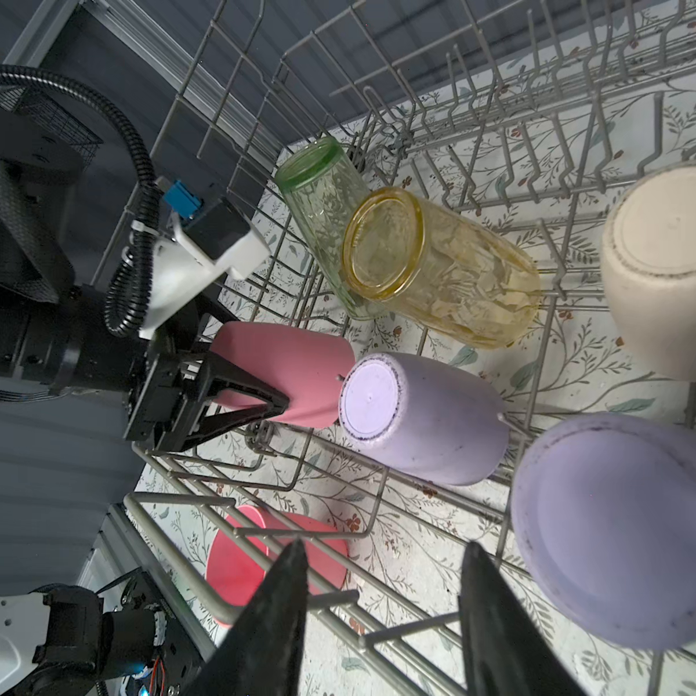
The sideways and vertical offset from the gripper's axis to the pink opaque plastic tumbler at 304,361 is 5.9 cm to the left and 6.5 cm down.
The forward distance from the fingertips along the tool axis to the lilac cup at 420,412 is 10.9 cm.
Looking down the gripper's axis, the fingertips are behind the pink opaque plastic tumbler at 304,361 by 20.6 cm.
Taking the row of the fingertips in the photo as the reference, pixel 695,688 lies below it.
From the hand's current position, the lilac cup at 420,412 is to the right.
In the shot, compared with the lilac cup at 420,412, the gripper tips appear lower.
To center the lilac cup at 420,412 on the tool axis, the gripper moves 2.2 cm to the right and 4.0 cm down.
